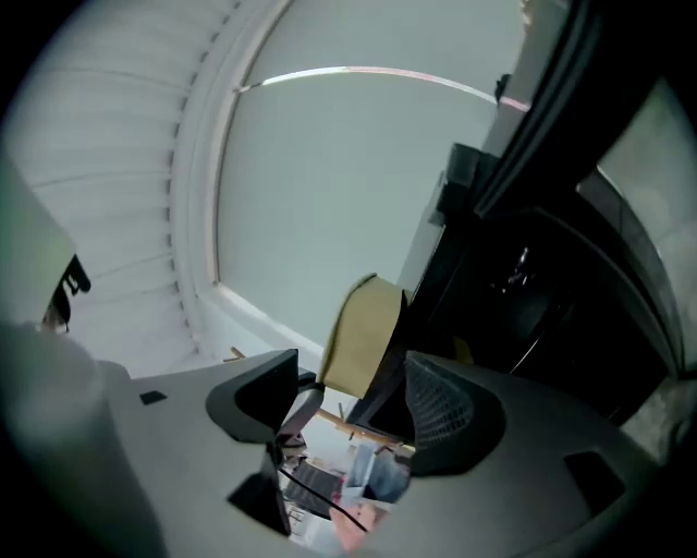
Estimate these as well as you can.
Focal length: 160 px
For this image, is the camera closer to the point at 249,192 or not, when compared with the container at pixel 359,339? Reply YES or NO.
NO
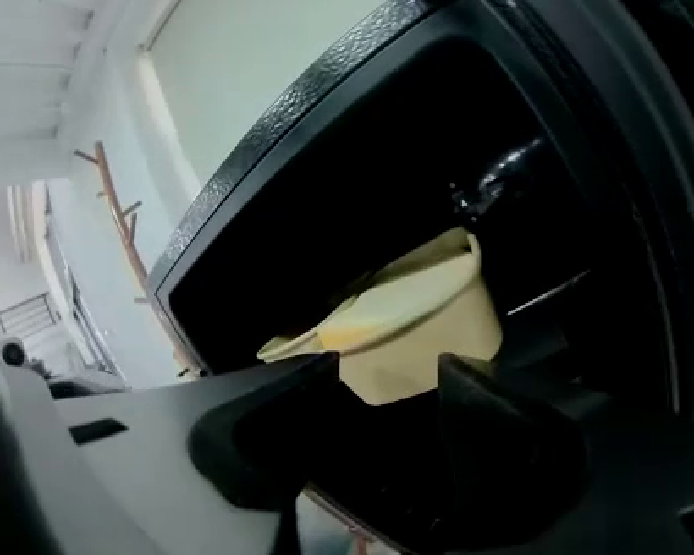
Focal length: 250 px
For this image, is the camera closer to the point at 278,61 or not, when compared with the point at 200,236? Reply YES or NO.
NO
